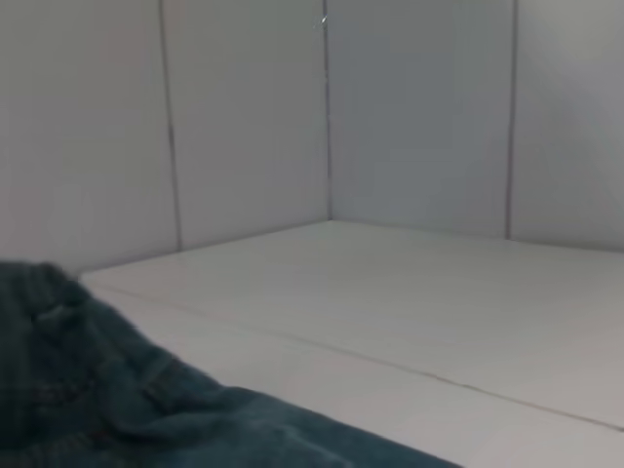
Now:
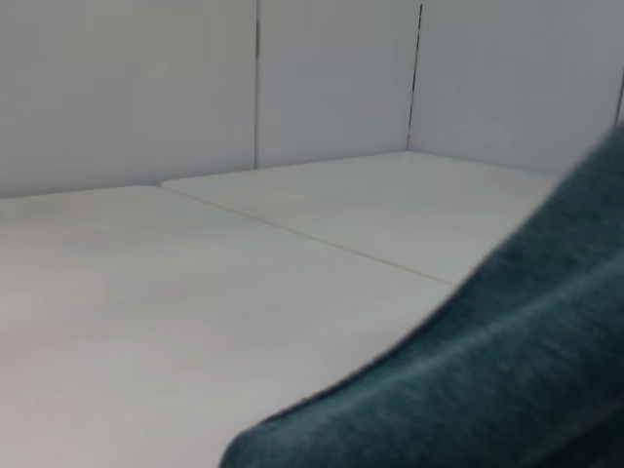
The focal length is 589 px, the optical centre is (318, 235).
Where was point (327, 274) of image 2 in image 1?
[231, 357]
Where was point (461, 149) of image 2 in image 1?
[379, 213]
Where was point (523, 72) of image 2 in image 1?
[423, 140]
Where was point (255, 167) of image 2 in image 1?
[178, 249]
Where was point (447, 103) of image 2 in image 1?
[360, 172]
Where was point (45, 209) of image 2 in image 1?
out of view
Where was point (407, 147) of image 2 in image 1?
[329, 215]
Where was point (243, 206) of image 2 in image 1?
[160, 293]
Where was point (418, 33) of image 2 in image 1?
[328, 110]
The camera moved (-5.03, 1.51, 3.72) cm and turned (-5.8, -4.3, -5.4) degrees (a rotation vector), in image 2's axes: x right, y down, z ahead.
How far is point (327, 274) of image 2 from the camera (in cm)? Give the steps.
In image 1: (231, 357)
Lens distortion: small
With the camera's turn undone = (231, 357) rotated by (5.8, 4.3, 5.4) degrees = (269, 289)
Shift in x = 269 - 327 = -58 px
Pixels from centre = 269 - 318 = -49 px
Depth = (focal length × move right - pixels from centre × move ahead) / shift = (589 × (-5.03) - (-49) × 3.72) / (-58) = (-2962.67 - (-182.28)) / (-58) = -2780.39 / (-58) = 47.9 cm
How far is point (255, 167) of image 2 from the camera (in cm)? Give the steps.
In image 1: (178, 249)
Lens distortion: small
With the camera's turn undone = (178, 249) rotated by (5.8, 4.3, 5.4) degrees = (226, 179)
Shift in x = 226 - 255 = -29 px
Pixels from centre = 226 - 318 = -92 px
Depth = (focal length × move right - pixels from centre × move ahead) / shift = (589 × (-5.03) - (-92) × 3.72) / (-29) = (-2962.67 - (-342.24)) / (-29) = -2620.43 / (-29) = 90.4 cm
